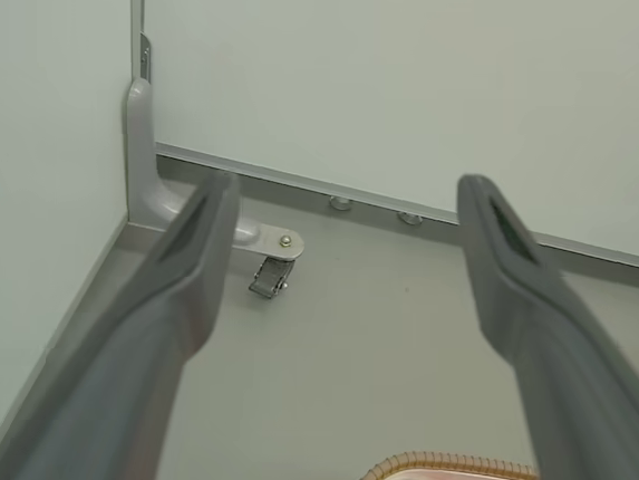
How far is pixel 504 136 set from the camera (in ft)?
2.144

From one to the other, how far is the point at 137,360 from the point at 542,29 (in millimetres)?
599

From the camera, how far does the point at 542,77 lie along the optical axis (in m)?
0.592

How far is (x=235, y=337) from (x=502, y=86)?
0.422 m

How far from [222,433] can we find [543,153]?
1.606ft

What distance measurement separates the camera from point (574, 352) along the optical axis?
7.2 centimetres

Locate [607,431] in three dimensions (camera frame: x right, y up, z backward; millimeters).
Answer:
(33, -22, -64)

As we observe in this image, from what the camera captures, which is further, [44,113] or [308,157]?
[308,157]

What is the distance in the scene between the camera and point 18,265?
0.408 m

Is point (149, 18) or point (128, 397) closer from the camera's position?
point (128, 397)

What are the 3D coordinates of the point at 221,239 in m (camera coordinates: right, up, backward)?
(-0.017, 0.000, -0.095)

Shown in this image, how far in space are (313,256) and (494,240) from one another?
663 mm

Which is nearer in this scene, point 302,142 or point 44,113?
point 44,113

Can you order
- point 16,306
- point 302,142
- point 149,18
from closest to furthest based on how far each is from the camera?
point 16,306
point 149,18
point 302,142

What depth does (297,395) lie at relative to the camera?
61.8cm

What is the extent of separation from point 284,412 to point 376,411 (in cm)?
10.1

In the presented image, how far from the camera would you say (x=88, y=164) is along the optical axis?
477mm

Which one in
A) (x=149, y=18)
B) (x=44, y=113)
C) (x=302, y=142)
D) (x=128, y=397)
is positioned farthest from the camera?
(x=302, y=142)

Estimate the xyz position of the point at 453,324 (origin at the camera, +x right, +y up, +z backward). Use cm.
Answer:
(17.6, -10.7, -72.5)

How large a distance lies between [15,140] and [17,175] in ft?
0.093

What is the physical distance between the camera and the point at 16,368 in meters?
0.456

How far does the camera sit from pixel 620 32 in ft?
1.793

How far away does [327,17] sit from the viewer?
1.857ft
